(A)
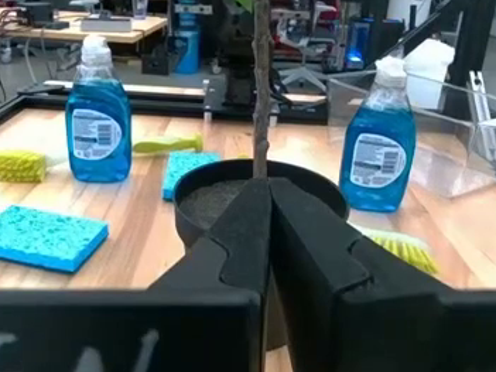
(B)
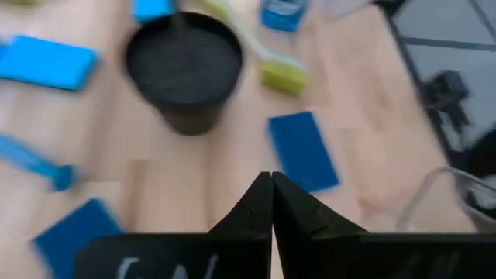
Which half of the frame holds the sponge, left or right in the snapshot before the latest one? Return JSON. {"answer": "left"}
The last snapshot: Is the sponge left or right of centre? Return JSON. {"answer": "left"}
